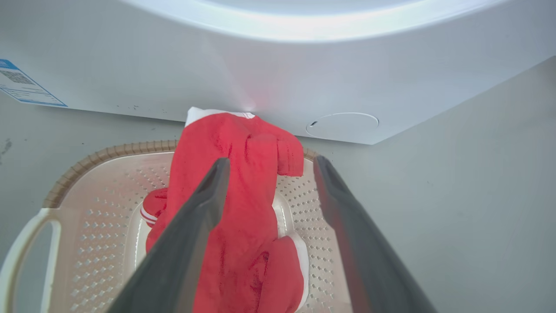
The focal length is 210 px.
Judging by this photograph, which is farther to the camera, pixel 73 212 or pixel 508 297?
pixel 508 297

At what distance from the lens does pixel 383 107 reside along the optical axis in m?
0.293

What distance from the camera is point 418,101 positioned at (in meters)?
0.273

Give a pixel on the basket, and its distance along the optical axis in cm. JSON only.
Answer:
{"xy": [109, 152], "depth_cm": 20.6}

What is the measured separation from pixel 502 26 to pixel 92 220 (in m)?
0.428

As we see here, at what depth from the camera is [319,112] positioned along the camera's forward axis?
1.027 feet

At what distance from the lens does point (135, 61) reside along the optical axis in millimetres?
223

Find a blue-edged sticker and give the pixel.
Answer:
(26, 88)

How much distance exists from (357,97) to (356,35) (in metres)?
0.098

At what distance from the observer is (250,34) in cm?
18.8

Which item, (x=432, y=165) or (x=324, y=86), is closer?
(x=324, y=86)

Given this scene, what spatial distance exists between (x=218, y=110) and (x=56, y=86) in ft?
0.698

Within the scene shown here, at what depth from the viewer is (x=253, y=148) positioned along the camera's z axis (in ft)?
0.792

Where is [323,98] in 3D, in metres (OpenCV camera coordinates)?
(0.061, -0.068, 0.279)

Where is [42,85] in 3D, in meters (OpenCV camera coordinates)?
(-0.313, -0.088, 0.270)

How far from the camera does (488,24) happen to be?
0.533 feet

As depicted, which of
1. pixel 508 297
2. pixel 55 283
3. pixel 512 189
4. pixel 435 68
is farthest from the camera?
pixel 512 189

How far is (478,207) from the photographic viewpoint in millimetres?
496

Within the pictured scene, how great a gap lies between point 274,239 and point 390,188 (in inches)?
11.28
